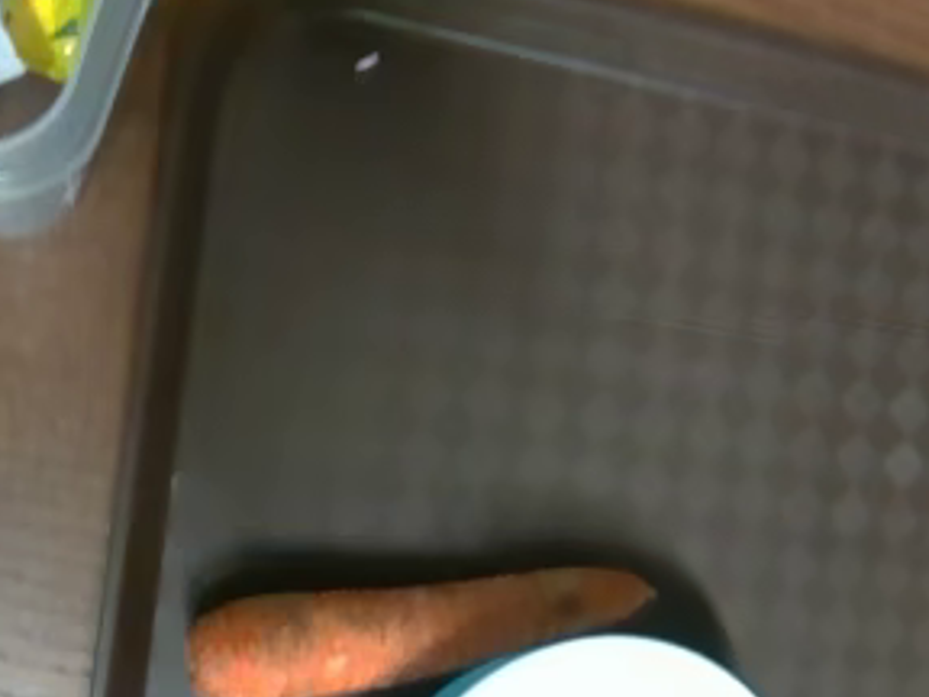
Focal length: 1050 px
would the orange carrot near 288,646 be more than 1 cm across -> Yes.
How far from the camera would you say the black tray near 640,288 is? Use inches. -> Somewhere near 12.3 in.
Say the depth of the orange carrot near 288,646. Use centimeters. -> I'd say 26.1 cm.
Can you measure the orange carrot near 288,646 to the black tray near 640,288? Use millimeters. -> Estimated: 149 mm.
